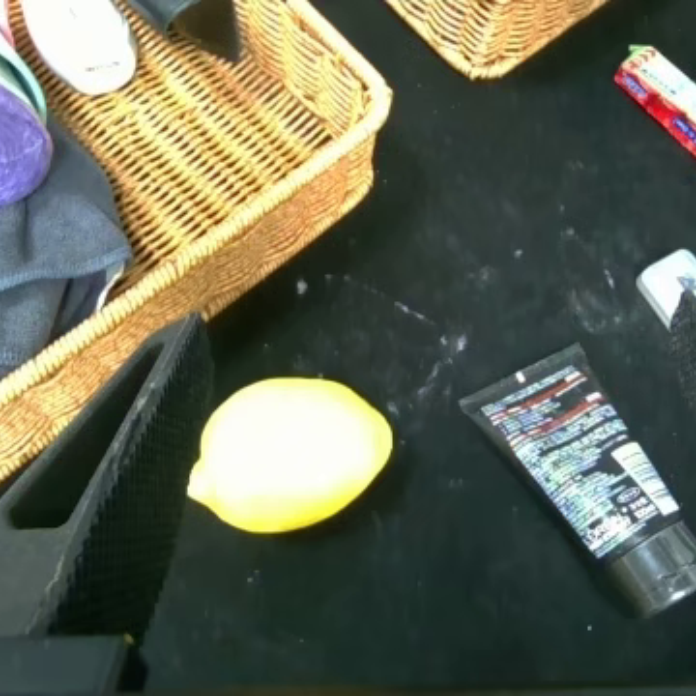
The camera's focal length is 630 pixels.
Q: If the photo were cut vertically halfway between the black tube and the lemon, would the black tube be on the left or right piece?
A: right
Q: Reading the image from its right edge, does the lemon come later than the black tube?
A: yes
